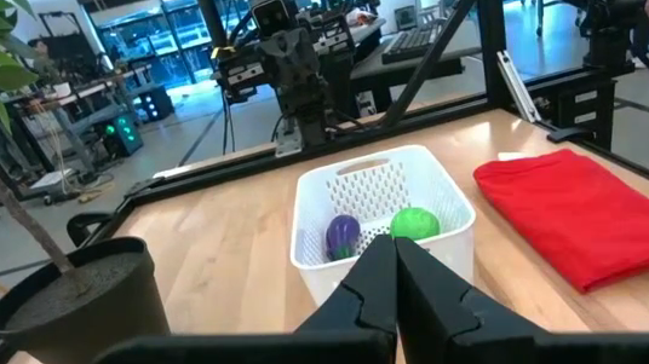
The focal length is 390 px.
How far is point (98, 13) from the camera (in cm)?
427.7
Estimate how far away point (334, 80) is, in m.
1.008
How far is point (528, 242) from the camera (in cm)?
38.4
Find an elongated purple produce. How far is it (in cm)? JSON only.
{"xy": [343, 231], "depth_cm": 42.5}
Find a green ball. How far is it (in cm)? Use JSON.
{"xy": [413, 223], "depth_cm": 37.7}
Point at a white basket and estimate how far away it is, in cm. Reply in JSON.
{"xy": [395, 179], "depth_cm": 46.5}
